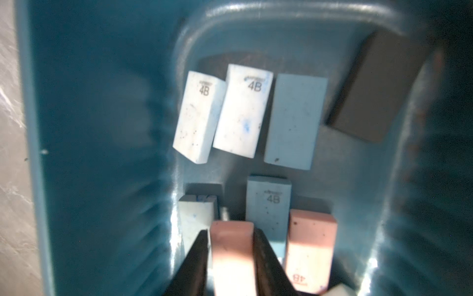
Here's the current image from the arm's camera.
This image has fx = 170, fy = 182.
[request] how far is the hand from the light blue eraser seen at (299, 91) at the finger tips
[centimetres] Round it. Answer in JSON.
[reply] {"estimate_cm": 8}
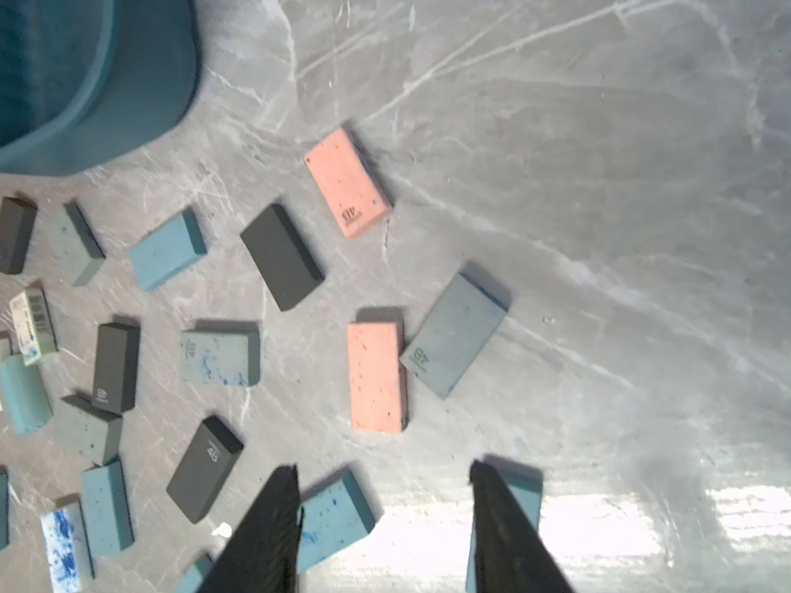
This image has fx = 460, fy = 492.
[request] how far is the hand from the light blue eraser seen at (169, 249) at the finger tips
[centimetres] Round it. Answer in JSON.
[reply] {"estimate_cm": 20}
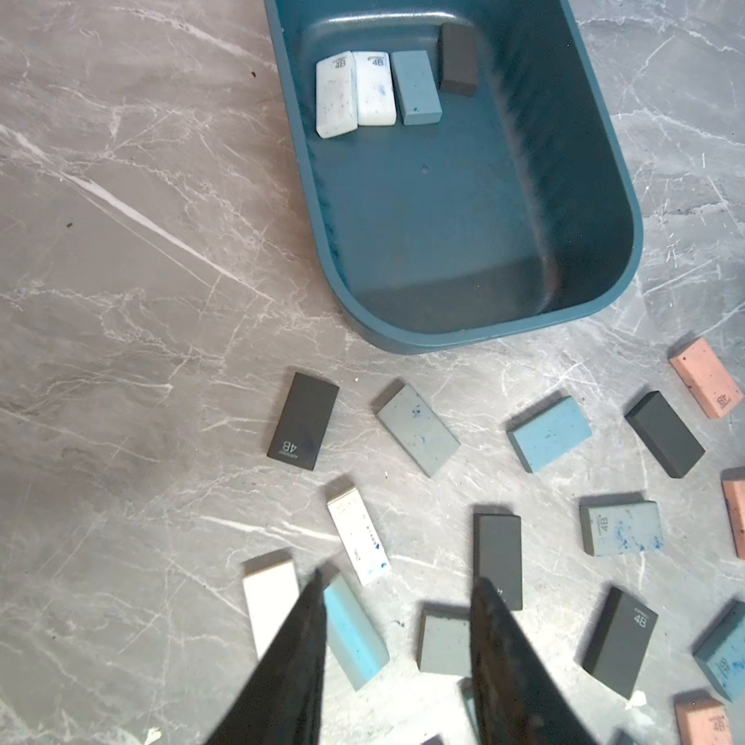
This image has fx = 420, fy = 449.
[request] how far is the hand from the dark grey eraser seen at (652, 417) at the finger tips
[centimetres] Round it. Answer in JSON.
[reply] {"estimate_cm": 22}
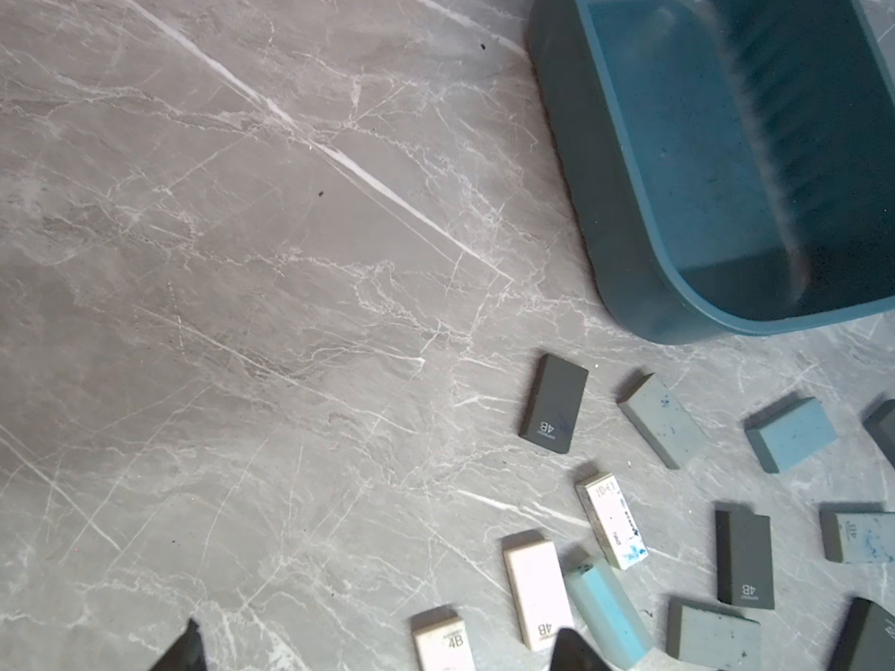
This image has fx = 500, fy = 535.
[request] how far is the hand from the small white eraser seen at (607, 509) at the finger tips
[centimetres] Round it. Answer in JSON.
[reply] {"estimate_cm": 19}
